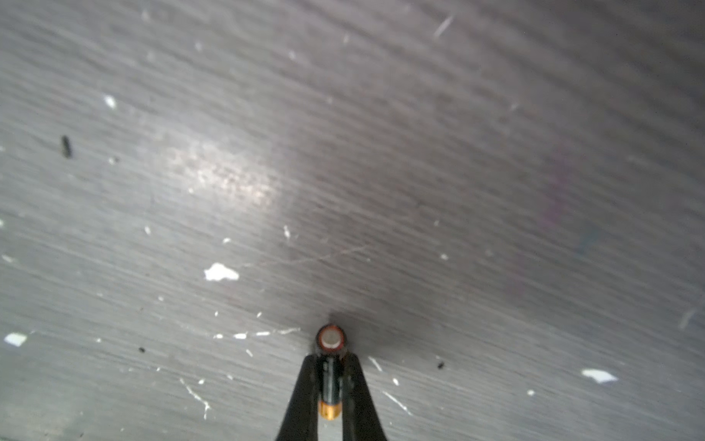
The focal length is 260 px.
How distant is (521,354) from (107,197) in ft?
0.46

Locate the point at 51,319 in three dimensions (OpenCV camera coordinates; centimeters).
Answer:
(-11.7, 3.6, 9.0)

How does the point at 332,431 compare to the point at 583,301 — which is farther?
the point at 332,431

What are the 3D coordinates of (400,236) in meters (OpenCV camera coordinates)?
(0.013, 0.004, 0.073)

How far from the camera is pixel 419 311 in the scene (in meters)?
0.09

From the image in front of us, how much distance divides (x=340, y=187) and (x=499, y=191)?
3.9 cm

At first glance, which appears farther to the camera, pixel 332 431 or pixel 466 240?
pixel 332 431

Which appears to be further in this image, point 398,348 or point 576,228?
point 398,348

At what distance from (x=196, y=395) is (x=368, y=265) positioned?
0.346ft

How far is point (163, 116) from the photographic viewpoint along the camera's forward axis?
0.06 m

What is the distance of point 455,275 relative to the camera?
0.08 meters

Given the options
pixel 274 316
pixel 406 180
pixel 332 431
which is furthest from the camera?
pixel 332 431

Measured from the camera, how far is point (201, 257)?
7.6 cm

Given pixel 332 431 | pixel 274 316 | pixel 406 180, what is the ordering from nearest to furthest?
pixel 406 180
pixel 274 316
pixel 332 431

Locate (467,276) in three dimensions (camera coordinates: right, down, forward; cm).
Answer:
(3.3, 1.6, 7.9)

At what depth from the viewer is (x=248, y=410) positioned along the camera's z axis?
0.12 metres

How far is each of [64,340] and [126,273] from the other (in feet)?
0.18

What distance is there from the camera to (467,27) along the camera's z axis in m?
0.05

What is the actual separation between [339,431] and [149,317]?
10.0 cm

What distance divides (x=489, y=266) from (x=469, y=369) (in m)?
0.05

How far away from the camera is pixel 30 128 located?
5.7 centimetres

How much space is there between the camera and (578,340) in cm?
9.2

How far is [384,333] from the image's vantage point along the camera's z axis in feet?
0.30
